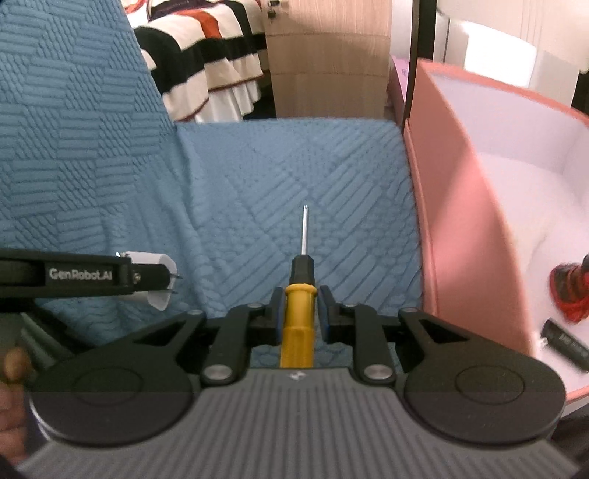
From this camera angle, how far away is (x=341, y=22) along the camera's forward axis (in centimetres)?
66.0

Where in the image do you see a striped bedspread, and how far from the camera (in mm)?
[206, 66], 570 mm

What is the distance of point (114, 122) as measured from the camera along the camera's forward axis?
0.290m

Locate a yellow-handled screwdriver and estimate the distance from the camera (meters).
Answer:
(297, 328), 0.114 meters

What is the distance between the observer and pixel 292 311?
0.122 meters

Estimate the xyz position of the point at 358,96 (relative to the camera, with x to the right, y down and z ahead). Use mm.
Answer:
(204, -457, 871)

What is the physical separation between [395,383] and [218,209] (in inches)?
10.28

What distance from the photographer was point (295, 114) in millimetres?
968

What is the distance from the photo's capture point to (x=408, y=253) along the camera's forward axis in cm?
22.3

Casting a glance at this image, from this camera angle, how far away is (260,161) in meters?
0.325

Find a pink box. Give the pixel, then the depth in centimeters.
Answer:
(460, 228), 14.5 centimeters

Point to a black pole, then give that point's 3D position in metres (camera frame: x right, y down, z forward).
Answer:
(412, 55), at (0.143, -0.217, 0.276)

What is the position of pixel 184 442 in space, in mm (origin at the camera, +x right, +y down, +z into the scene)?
(-20, 38, 33)

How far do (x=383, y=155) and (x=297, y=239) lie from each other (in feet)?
0.502

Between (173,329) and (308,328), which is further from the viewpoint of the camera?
(308,328)

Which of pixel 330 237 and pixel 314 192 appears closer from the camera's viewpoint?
pixel 330 237

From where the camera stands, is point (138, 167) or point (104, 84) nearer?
point (104, 84)

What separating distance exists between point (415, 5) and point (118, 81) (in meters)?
0.402

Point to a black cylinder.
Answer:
[563,343]

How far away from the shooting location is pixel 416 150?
0.892ft

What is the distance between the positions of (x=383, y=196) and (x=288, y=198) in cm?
9.8

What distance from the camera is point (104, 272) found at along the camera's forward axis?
0.100m
